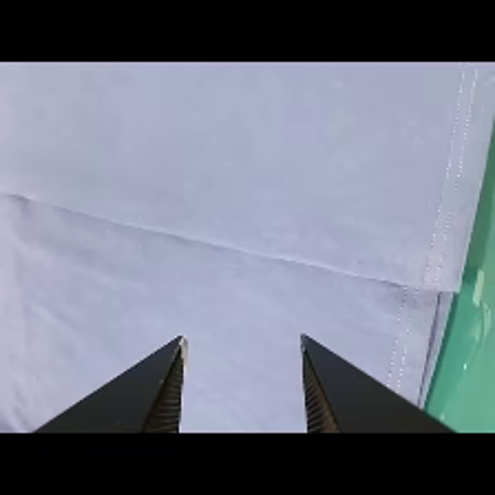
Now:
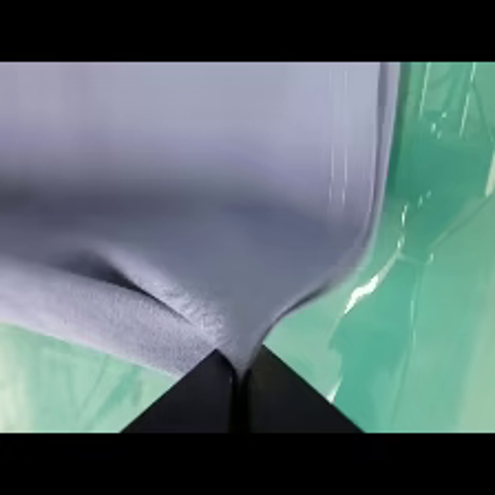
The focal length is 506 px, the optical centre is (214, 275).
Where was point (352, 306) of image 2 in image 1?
out of view
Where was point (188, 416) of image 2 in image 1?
on the gripper
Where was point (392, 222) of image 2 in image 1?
out of view
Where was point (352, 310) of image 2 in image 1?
out of view
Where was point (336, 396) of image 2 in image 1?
out of view
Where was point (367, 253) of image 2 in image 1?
out of view
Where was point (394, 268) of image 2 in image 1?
out of view
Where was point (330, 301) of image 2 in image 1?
out of view
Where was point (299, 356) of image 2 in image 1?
out of view
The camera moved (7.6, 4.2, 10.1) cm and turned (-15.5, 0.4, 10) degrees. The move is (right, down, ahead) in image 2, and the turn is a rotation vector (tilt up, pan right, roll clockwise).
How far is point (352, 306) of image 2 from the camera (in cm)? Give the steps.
Same point in image 1: out of view, so can't triangulate
Depth by eye ≈ 29.6 cm
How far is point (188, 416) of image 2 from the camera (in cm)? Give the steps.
Same point in image 1: it moves with the camera, so can't triangulate
Depth by eye ≈ 11.0 cm
